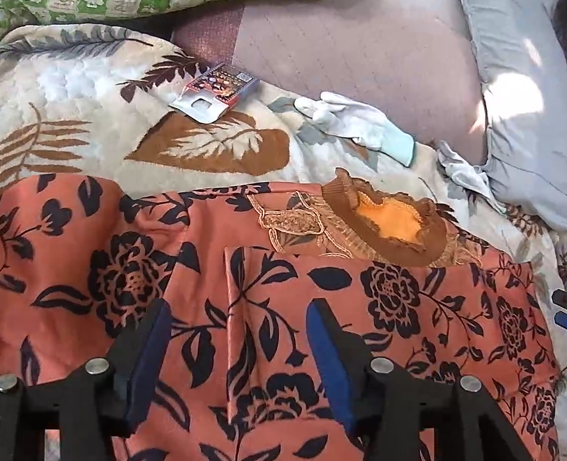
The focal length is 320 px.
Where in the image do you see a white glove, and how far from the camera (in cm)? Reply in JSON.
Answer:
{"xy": [351, 123], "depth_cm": 39.4}

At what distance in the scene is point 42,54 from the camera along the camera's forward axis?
273 mm

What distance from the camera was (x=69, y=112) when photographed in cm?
25.1

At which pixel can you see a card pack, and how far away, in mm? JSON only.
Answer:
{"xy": [214, 92], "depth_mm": 332}

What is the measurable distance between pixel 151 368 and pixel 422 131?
1.637ft

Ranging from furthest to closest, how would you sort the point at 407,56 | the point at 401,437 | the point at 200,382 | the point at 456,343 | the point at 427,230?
the point at 407,56 > the point at 427,230 > the point at 456,343 > the point at 200,382 > the point at 401,437

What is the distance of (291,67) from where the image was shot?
40.0 cm

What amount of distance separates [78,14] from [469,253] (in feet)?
1.844

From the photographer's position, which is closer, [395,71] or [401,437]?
[401,437]

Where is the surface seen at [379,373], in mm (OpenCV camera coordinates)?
(26, 37, 75)

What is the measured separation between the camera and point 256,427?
15.7cm

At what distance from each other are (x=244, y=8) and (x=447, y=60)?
335mm

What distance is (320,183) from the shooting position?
314mm

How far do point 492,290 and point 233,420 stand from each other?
0.320 m

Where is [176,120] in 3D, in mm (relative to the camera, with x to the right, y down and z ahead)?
(-106, -112, 292)

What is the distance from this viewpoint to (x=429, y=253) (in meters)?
0.303

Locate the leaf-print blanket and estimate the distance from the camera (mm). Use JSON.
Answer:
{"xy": [57, 113], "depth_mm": 244}

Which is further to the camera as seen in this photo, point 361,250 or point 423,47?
point 423,47

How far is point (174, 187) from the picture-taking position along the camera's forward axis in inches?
9.83

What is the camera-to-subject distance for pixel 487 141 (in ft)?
1.486
